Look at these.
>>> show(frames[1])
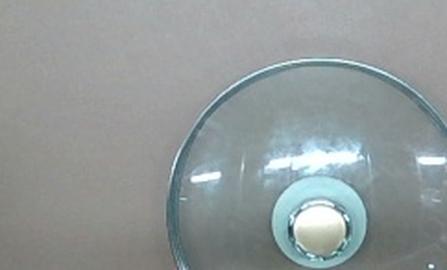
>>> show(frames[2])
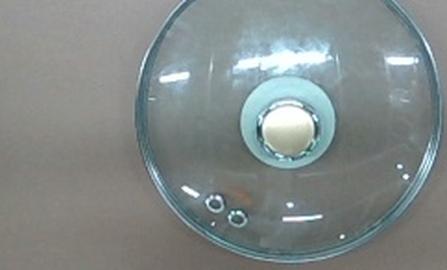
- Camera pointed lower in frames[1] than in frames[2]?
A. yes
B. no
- B
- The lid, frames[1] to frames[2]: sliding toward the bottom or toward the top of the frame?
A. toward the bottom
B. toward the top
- B
